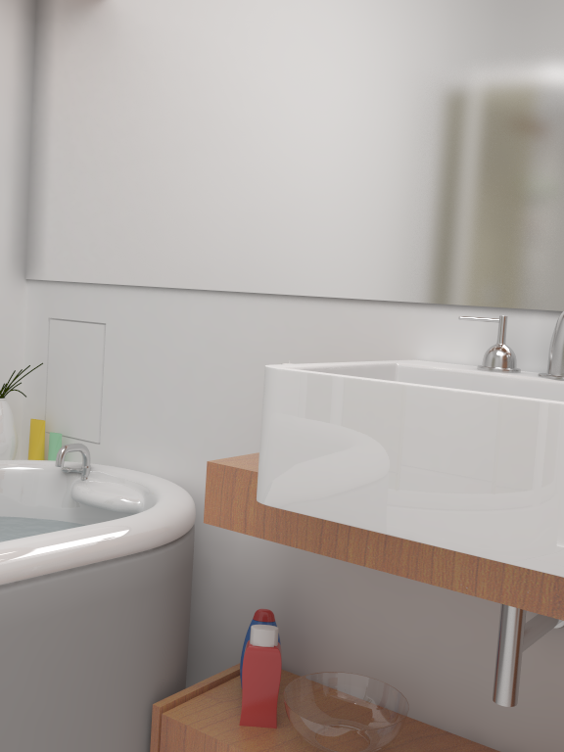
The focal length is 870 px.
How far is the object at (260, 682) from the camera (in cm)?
176.7
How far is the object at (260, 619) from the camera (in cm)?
191.2
